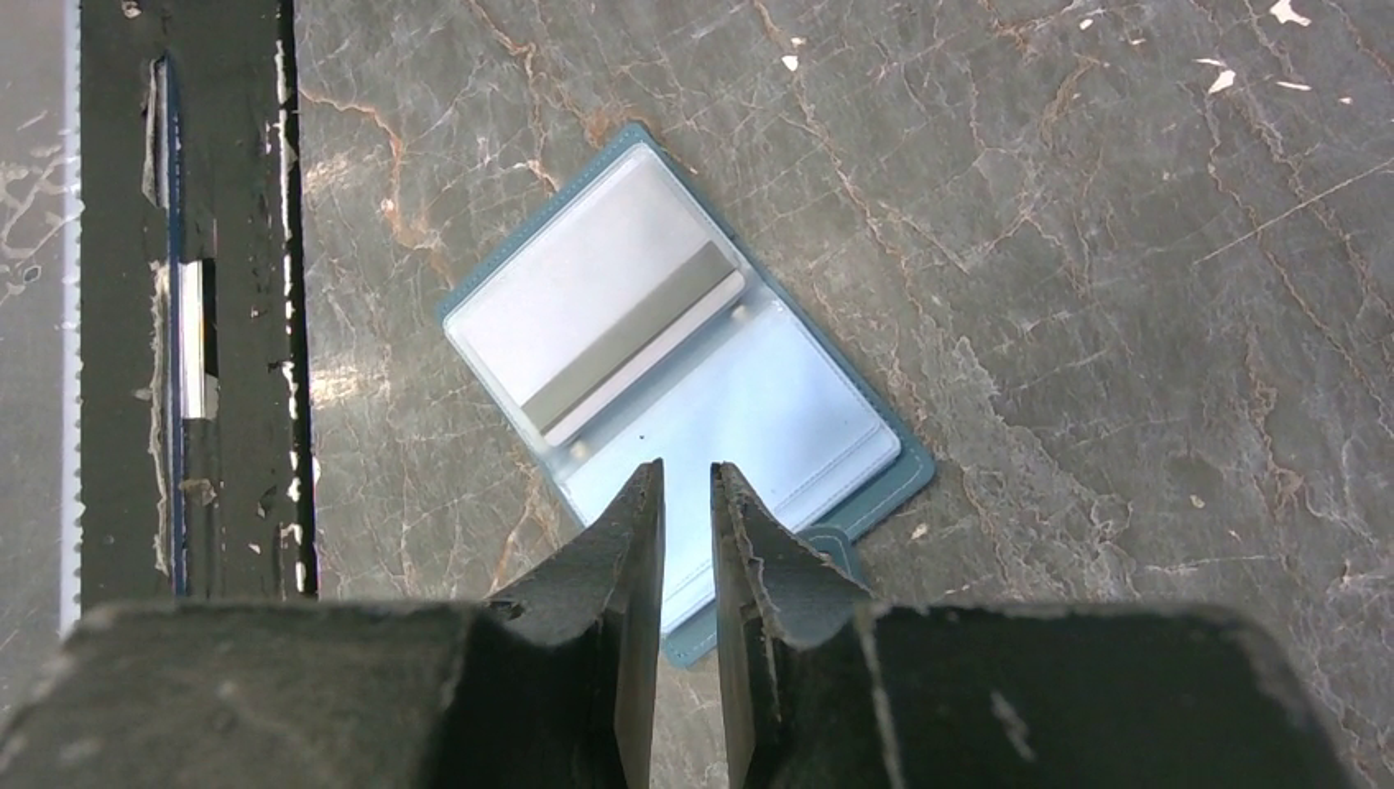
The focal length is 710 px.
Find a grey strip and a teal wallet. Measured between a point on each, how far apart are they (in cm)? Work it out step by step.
Grey strip: at (704, 270), depth ≈ 23.0 cm
Teal wallet: at (646, 354), depth ≈ 23.4 cm
Difference across the image ≈ 3.3 cm
Depth difference = 23.4 − 23.0 = 0.4 cm
Distance = √(difference across the image² + depth difference²) = √(3.3² + 0.4²) = 3.3 cm
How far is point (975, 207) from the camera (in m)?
0.221
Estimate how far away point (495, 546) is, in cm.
25.3
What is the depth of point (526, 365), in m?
0.241
